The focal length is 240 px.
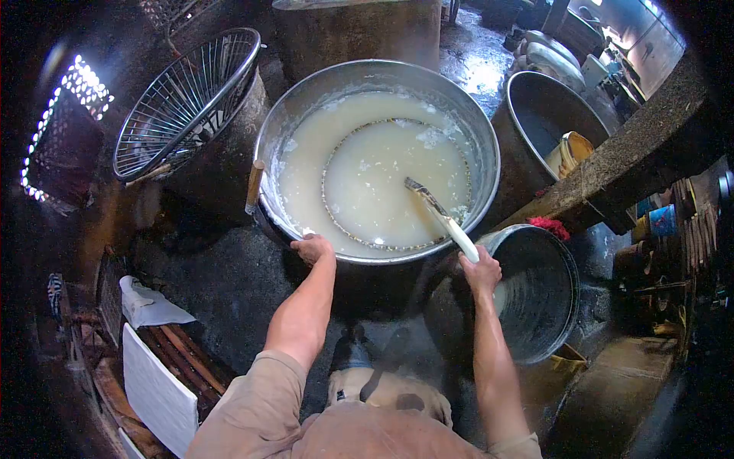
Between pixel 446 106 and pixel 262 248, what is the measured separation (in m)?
1.27

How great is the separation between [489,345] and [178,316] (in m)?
1.42

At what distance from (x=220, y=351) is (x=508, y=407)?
128.5 cm

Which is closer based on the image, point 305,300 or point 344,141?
point 305,300

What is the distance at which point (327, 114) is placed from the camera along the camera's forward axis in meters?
0.88

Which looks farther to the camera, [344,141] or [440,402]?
[344,141]

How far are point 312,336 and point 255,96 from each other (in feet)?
3.15

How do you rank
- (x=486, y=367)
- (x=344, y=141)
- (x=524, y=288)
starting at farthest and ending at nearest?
(x=524, y=288)
(x=344, y=141)
(x=486, y=367)

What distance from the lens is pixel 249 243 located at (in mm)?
1321

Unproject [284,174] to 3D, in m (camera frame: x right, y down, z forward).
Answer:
(-0.343, -0.217, 0.824)

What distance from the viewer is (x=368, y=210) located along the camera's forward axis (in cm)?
77.7

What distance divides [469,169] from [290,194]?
0.66 meters

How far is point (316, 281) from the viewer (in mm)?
417

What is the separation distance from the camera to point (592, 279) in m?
1.23

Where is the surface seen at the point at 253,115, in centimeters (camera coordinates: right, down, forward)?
(-50.7, -48.3, 79.7)

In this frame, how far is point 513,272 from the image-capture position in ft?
3.55

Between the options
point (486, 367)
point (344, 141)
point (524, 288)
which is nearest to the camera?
point (486, 367)

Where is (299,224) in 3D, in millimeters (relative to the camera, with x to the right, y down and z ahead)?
(-256, -27, 774)

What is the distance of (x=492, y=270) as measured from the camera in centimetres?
47.5

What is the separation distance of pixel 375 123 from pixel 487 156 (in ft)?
1.44

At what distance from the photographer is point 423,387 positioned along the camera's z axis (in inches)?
20.34

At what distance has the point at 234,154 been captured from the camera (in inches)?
33.03
